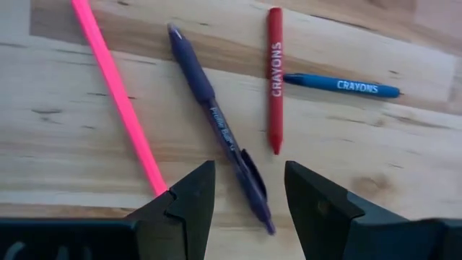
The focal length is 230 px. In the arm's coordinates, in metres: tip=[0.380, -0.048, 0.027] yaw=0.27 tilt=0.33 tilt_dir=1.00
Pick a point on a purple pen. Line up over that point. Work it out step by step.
Purple pen: pixel (216, 123)
Going straight down, the gripper lands at: (234, 155)
Offset right in the picture ≈ -0.011 m
Offset up in the picture ≈ 0.021 m
Picture right, in the arm's axes = (cos(yaw), sin(yaw)) = (cos(0.27), sin(0.27)) = (0.964, 0.267)
Picture up, in the arm's axes = (-sin(yaw), cos(yaw)) = (-0.267, 0.964)
Move = offset right × picture right + offset up × picture up = -0.011 × (0.964, 0.267) + 0.021 × (-0.267, 0.964) = (-0.016, 0.017) m
Goal = tip + move = (0.380, -0.048) + (-0.016, 0.017) = (0.364, -0.031) m
Length of the move = √((-0.016)² + 0.017²) = 0.023 m
Lined up to begin with (within 0.02 m)? 0.023 ≥ 0.02, so no
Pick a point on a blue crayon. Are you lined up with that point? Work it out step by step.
Blue crayon: pixel (343, 86)
Going straight down, the gripper lands at: (234, 155)
Offset right in the picture ≈ 0.074 m
Offset up in the picture ≈ 0.043 m
Picture right, in the arm's axes = (cos(yaw), sin(yaw)) = (cos(0.27), sin(0.27)) = (0.964, 0.267)
Picture up, in the arm's axes = (-sin(yaw), cos(yaw)) = (-0.267, 0.964)
Move = offset right × picture right + offset up × picture up = 0.074 × (0.964, 0.267) + 0.043 × (-0.267, 0.964) = (0.060, 0.061) m
Goal = tip + move = (0.380, -0.048) + (0.060, 0.061) = (0.440, 0.013) m
Length of the move = √(0.060² + 0.061²) = 0.086 m
Lined up (within 0.02 m)? 0.086 ≥ 0.02, so no
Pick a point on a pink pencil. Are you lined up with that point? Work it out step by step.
Pink pencil: pixel (115, 94)
Going straight down, the gripper lands at: (234, 155)
Offset right in the picture ≈ -0.065 m
Offset up in the picture ≈ 0.038 m
Picture right, in the arm's axes = (cos(yaw), sin(yaw)) = (cos(0.27), sin(0.27)) = (0.964, 0.267)
Picture up, in the arm's axes = (-sin(yaw), cos(yaw)) = (-0.267, 0.964)
Move = offset right × picture right + offset up × picture up = -0.065 × (0.964, 0.267) + 0.038 × (-0.267, 0.964) = (-0.073, 0.019) m
Goal = tip + move = (0.380, -0.048) + (-0.073, 0.019) = (0.307, -0.029) m
Length of the move = √((-0.073)² + 0.019²) = 0.075 m
Lined up (within 0.02 m)? 0.075 ≥ 0.02, so no
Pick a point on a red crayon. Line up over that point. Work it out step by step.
Red crayon: pixel (275, 79)
Going straight down, the gripper lands at: (234, 155)
Offset right in the picture ≈ 0.027 m
Offset up in the picture ≈ 0.046 m
Picture right, in the arm's axes = (cos(yaw), sin(yaw)) = (cos(0.27), sin(0.27)) = (0.964, 0.267)
Picture up, in the arm's axes = (-sin(yaw), cos(yaw)) = (-0.267, 0.964)
Move = offset right × picture right + offset up × picture up = 0.027 × (0.964, 0.267) + 0.046 × (-0.267, 0.964) = (0.014, 0.052) m
Goal = tip + move = (0.380, -0.048) + (0.014, 0.052) = (0.394, 0.004) m
Length of the move = √(0.014² + 0.052²) = 0.054 m
Lined up to begin with (within 0.02 m)? 0.054 ≥ 0.02, so no
